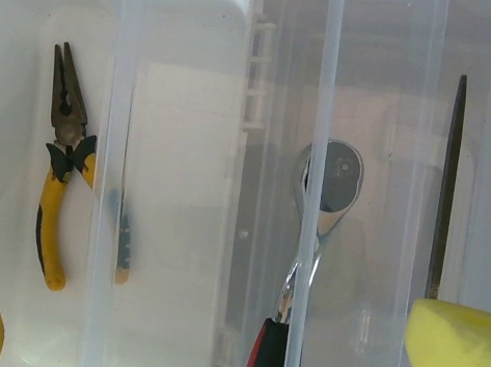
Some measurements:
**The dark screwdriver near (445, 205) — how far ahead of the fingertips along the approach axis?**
Something like 5.3 cm.

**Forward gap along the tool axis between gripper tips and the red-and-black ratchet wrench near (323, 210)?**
Close to 7.4 cm.

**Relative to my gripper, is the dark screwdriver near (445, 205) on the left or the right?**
Right, no doubt.

